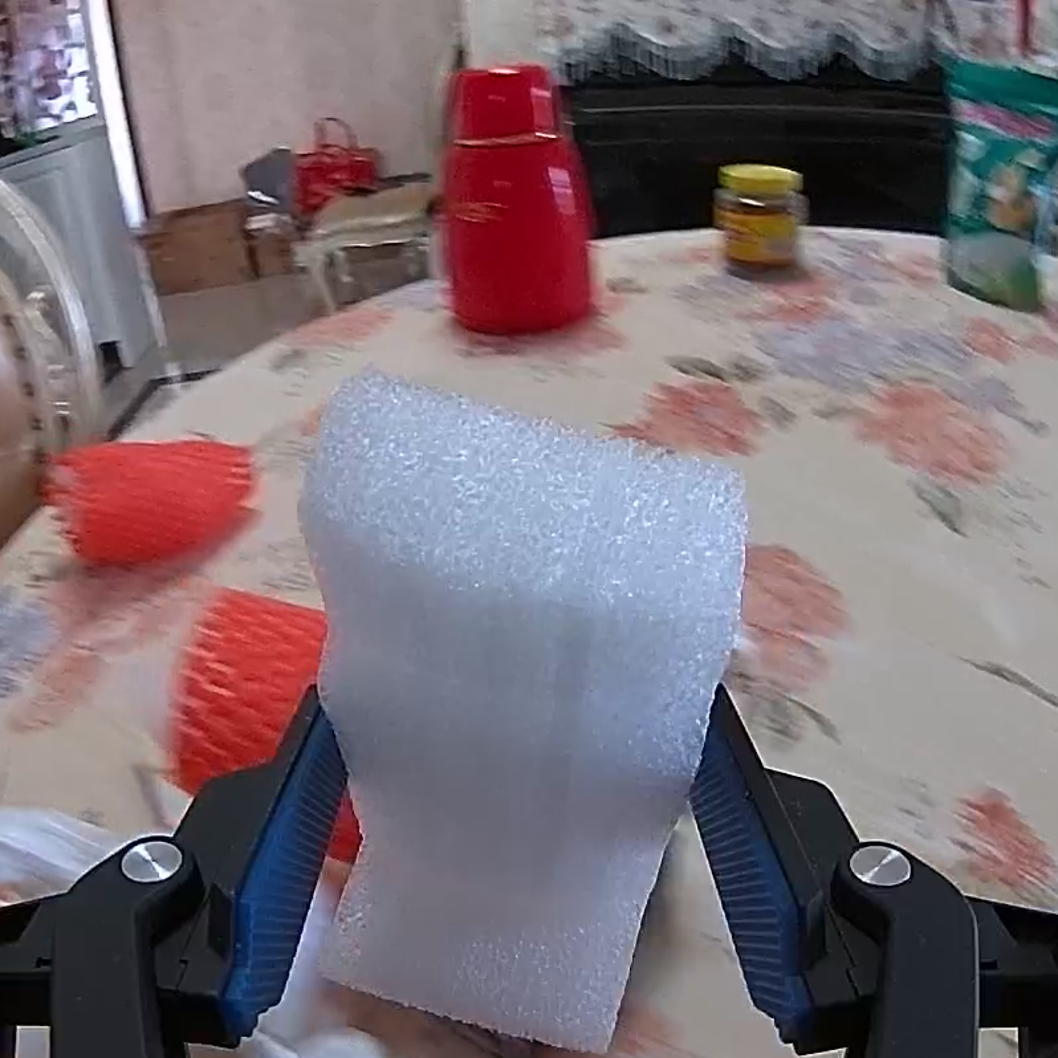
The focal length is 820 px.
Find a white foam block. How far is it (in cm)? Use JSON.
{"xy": [527, 585], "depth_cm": 8.8}
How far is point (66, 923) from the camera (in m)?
0.06
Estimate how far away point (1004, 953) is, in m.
0.06
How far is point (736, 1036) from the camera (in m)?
0.21
